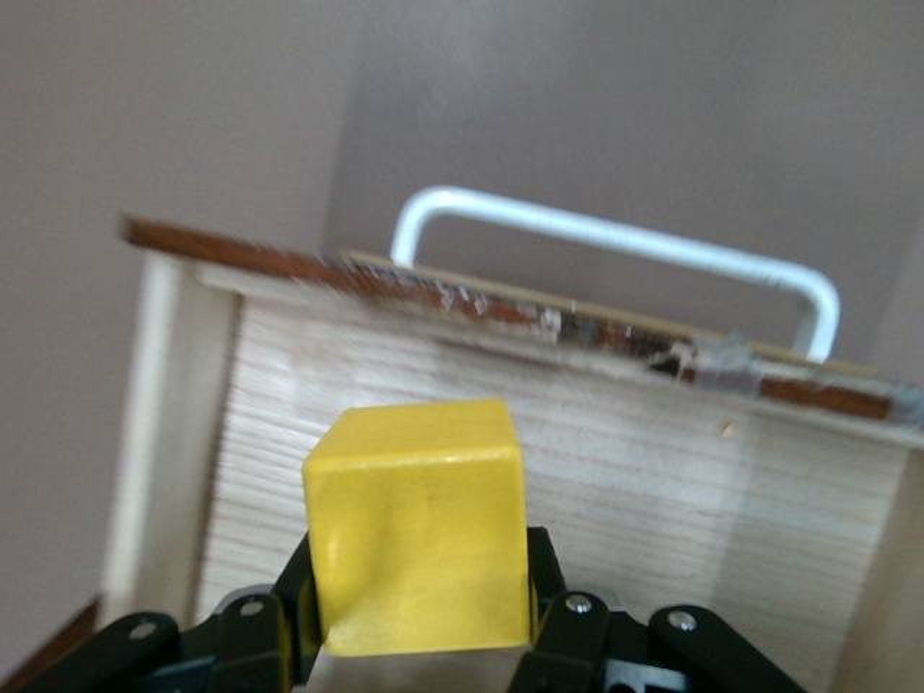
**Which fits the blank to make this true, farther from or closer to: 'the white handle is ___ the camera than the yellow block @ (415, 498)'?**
farther from

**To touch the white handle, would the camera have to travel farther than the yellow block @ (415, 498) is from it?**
yes

